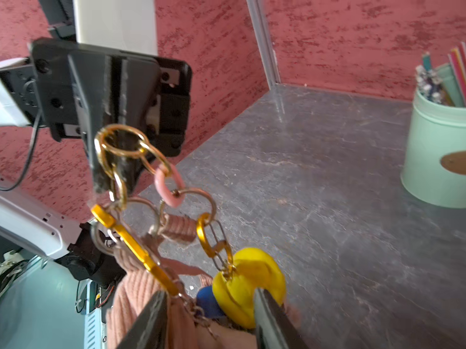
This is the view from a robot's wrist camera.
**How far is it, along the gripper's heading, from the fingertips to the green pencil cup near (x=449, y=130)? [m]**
0.185

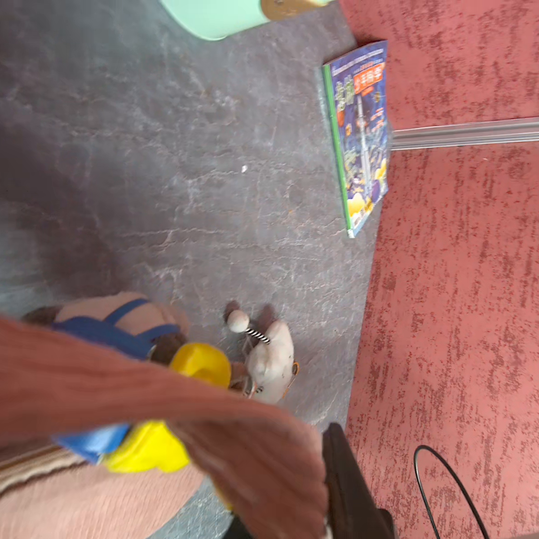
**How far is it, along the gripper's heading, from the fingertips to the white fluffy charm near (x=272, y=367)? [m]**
0.188

